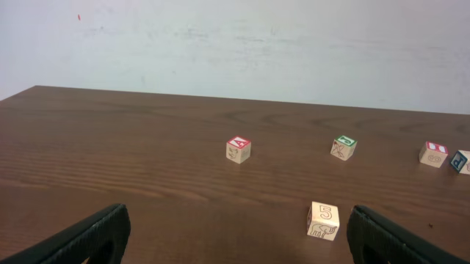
- Measure the width of the block at (324, 215) from the image.
- 3.3 centimeters or so.
- Camera-to-block at (324, 215) range?
- Approximately 27.1 centimeters.
